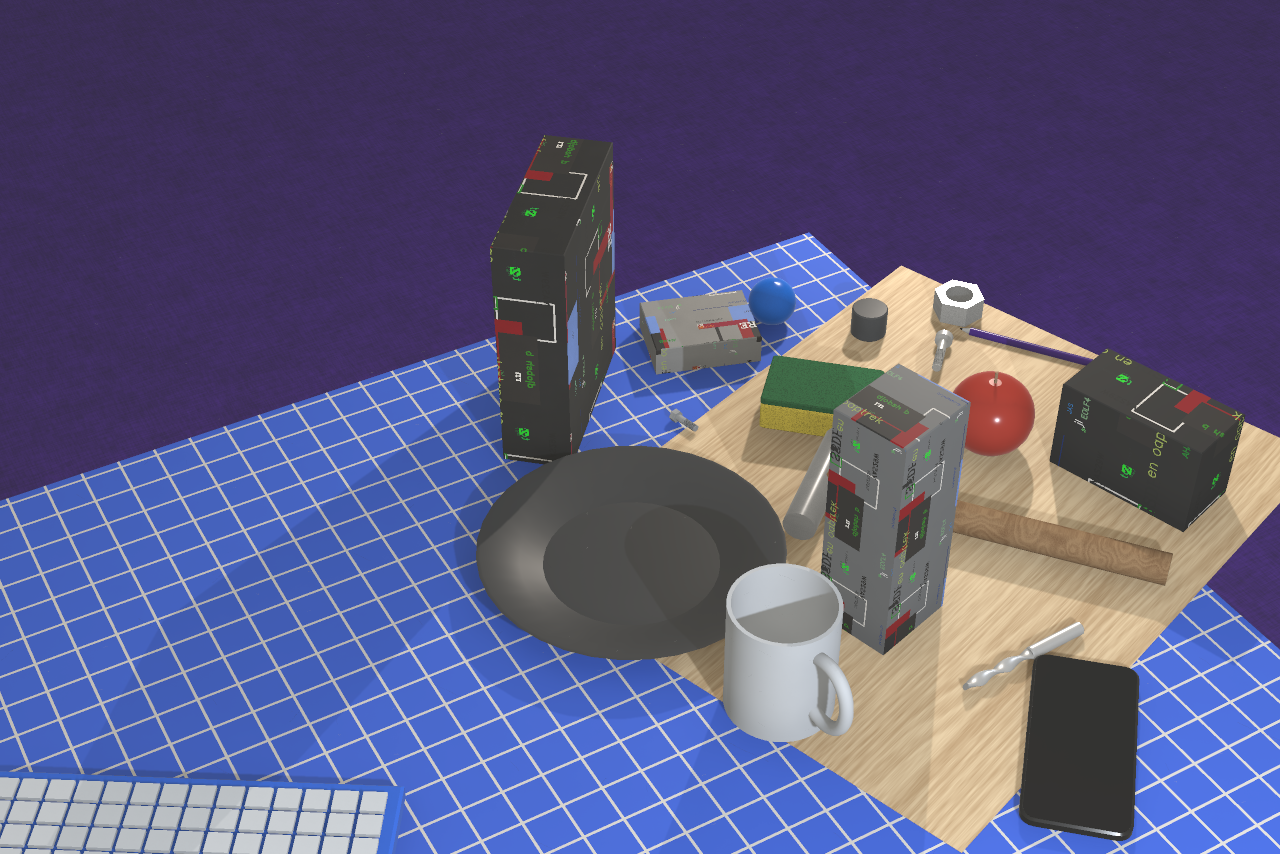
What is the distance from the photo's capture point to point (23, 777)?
1270 mm

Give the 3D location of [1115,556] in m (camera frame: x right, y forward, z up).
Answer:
(0.355, 1.419, -0.097)

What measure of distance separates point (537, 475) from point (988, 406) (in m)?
0.359

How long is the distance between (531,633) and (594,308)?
0.302 meters

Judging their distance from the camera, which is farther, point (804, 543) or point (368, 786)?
point (804, 543)

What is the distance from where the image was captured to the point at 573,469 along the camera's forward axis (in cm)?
150.4

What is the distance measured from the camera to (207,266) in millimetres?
3147

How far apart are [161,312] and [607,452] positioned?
1.715 m

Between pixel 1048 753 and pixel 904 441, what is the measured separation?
0.783 ft

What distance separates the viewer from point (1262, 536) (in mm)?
2638

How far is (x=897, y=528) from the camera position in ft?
4.234

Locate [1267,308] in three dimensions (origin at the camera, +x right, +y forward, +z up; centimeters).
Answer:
(100.6, 304.8, 19.0)

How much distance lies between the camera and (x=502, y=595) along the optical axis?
1395 mm

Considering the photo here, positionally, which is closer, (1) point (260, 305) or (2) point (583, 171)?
(2) point (583, 171)

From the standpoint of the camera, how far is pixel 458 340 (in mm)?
2990

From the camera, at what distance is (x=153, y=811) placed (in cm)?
124.7

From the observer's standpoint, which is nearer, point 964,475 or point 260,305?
point 964,475

